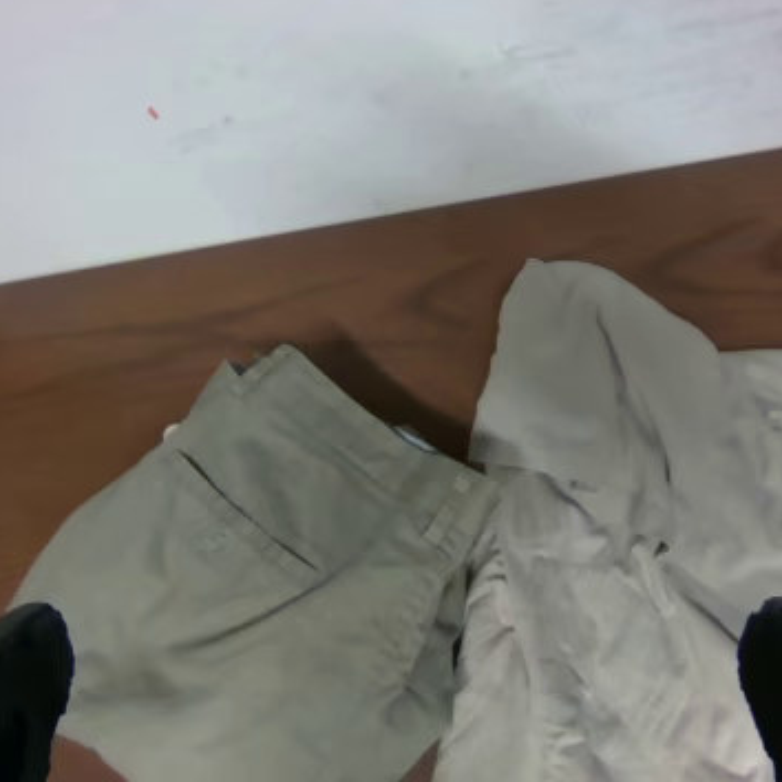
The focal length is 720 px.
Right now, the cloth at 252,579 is 352 millimeters from the gripper tips.
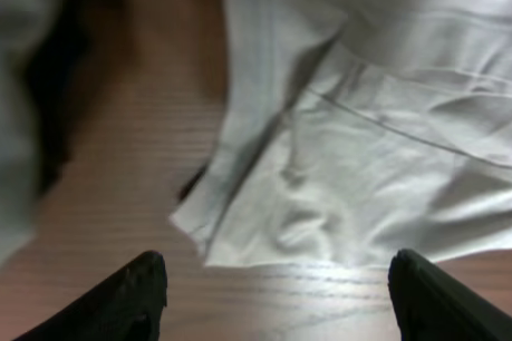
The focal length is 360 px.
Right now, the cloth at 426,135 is 104 millimeters from the gripper tips.
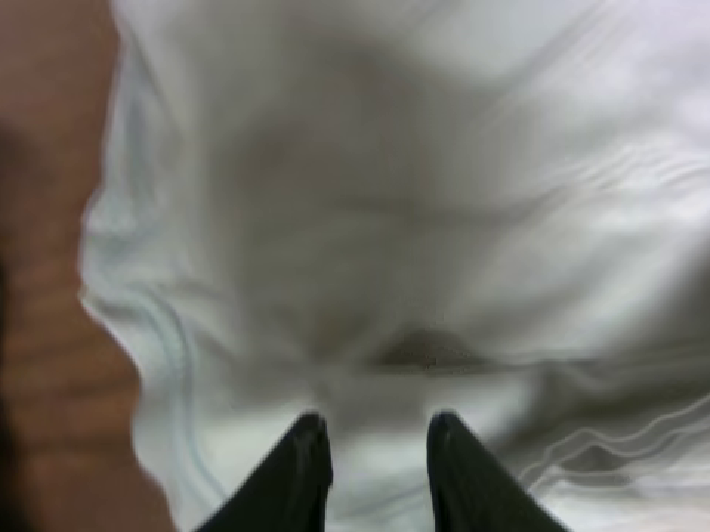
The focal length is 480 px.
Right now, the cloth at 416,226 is 71 millimeters from the gripper tips.
